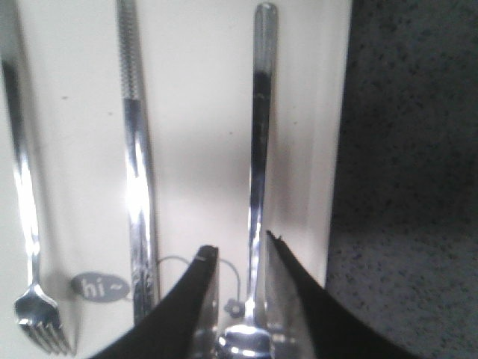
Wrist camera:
Prompt: When packing items in order from the camera's right side to its left side, would the gripper be packed before the fork at (x=37, y=310)?
Response: yes

Prompt: Which direction, as seen by the camera, would carry the spoon at (x=243, y=340) away from the fork at (x=37, y=310) rather than toward it: left or right?
Response: right

